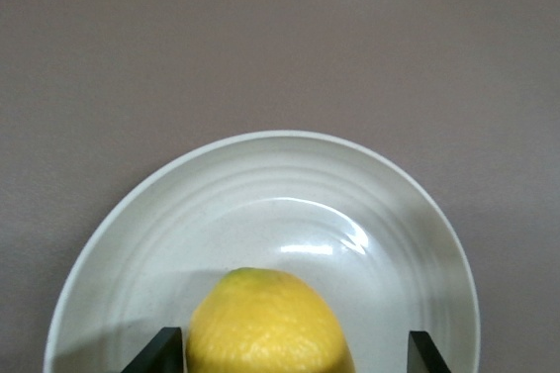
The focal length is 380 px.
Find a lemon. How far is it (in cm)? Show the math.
Pixel: (269, 353)
Edges: (186, 352), (350, 352)
Span in the image = 350 - 186 = 164 px
Actual span ~ 6.1 cm
Distance = focal length * actual span / span in the image = 380 * 6.1 / 164 = 14.1 cm
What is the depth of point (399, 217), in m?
0.205
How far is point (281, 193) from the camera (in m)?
0.193
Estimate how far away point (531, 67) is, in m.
0.267
